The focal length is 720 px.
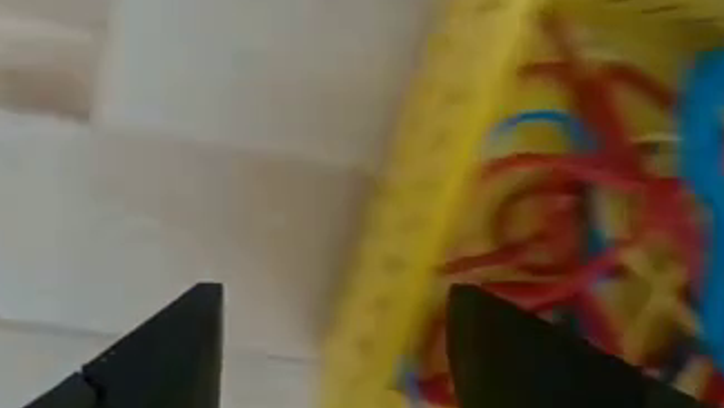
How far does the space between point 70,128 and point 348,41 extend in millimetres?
57

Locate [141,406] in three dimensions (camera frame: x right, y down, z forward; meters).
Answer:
(-0.021, 0.019, 0.066)

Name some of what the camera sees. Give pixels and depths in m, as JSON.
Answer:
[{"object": "yellow basket", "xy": [448, 139], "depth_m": 0.099}]

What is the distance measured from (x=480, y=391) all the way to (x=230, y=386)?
8.0cm

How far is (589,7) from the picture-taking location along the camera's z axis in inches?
5.65

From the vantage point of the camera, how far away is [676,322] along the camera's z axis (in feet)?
0.531

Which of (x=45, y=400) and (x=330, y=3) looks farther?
(x=330, y=3)

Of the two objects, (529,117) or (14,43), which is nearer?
(14,43)

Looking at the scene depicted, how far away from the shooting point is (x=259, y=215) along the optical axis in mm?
150

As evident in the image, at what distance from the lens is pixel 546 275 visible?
157 millimetres

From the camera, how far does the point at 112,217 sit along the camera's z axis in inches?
5.60

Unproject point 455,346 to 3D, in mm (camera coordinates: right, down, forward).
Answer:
(13, 20, 104)

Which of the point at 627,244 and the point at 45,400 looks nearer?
the point at 45,400

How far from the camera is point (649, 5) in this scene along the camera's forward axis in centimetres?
13.6

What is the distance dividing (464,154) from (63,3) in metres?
0.082

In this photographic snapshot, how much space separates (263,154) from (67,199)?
0.132ft

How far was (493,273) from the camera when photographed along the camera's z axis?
15.9 centimetres

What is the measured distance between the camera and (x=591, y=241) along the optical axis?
0.508 ft
